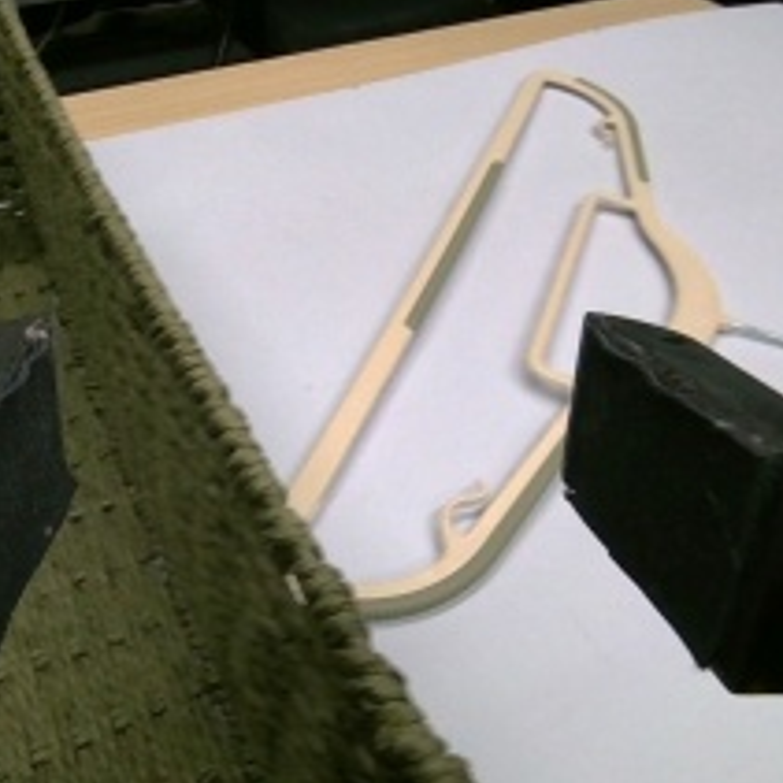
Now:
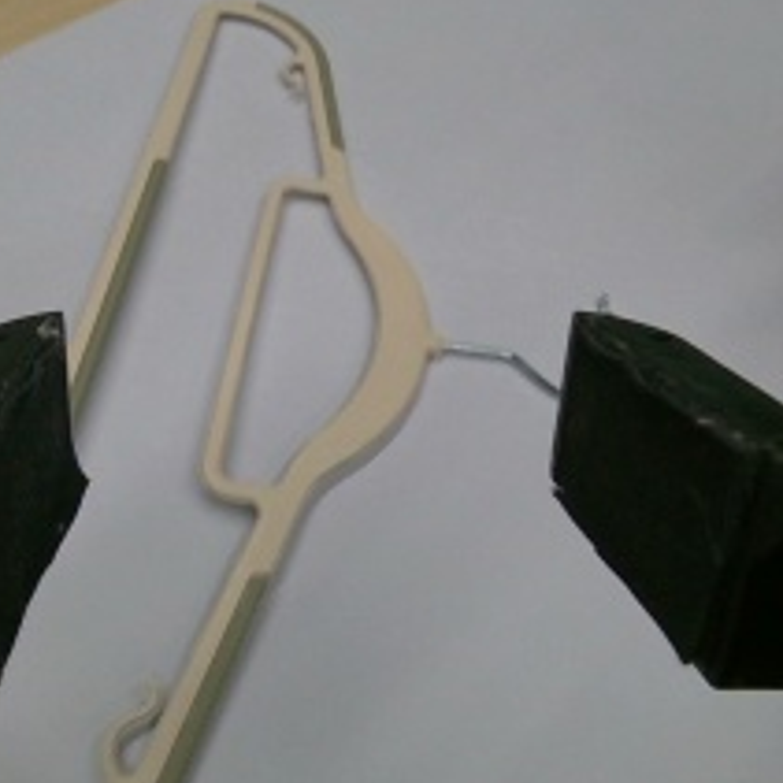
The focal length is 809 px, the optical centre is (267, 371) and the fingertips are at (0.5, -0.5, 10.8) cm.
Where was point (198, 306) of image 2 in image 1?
[522, 263]
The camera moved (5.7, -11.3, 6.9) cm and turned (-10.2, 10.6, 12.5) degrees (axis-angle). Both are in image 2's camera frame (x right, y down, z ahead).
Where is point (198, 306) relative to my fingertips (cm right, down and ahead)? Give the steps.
Same point in image 1: (522, 263)
Lens distortion: small
Without the rotation = (522, 263) rotated by (10.2, -10.6, -12.5) degrees = (328, 81)
Shift in y = 81 − 306 = -225 px
Pixels from centre = 81 − 371 = -290 px
Depth = (focal length × move down − pixels from centre × move ahead) / shift = (809 × (-11.3) − (-290) × 6.9) / (-225) = (-9141.7 − (-2001)) / (-225) = -7140.7 / (-225) = 31.7 cm
Right of the camera = (x − centre x) × depth / focal length = (198 − 267) × 31.7 / 809 = -2.7 cm
Down from the camera = (y − centre y) × depth / focal length = (306 − 371) × 31.7 / 809 = -2.5 cm
Offset = (right, down, depth) − fingertips = (-2.7, -2.5, 31.7) − (0.5, -0.5, 10.8) = (-3.2, -2.0, 20.9) cm
Between the fingers? no
